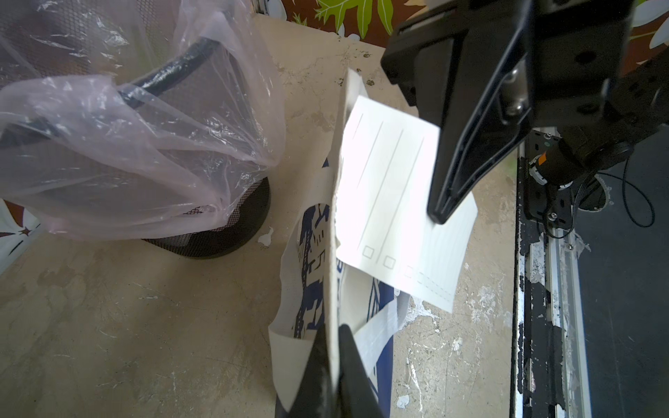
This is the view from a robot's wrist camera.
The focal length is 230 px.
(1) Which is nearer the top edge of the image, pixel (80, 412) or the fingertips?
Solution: the fingertips
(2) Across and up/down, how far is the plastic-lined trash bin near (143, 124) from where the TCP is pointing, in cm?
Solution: left 10.1; up 6.9
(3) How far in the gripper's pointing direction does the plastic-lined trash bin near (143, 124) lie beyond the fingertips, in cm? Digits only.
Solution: 6.7
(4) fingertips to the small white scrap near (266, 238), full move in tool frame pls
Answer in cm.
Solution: left 10.6; down 12.2; forward 24.8
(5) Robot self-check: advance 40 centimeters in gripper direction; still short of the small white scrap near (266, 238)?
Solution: nope
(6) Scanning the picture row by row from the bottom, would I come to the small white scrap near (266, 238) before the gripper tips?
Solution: nope
